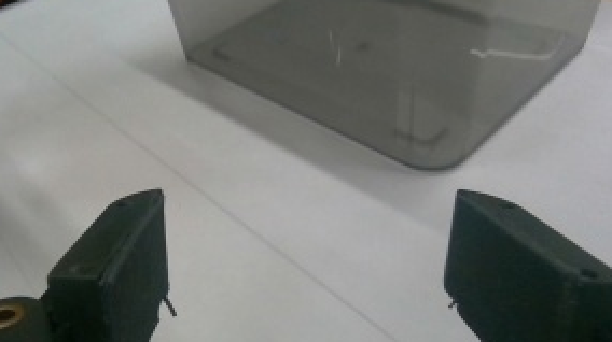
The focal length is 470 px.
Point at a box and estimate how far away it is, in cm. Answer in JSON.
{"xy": [399, 37], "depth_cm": 18.9}
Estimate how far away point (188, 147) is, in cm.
27.4
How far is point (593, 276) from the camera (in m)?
0.070
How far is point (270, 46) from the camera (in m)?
0.259
